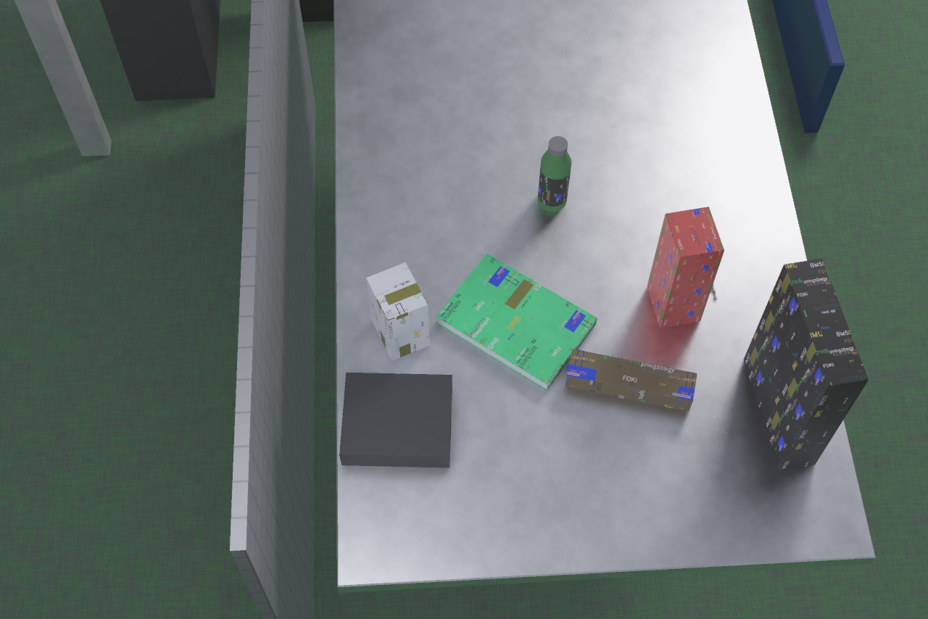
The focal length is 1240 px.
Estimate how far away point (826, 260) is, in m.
2.705
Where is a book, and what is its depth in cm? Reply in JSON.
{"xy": [516, 321], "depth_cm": 190.9}
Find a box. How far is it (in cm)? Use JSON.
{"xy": [399, 311], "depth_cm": 179.5}
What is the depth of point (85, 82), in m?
2.663
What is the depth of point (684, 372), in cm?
184.6
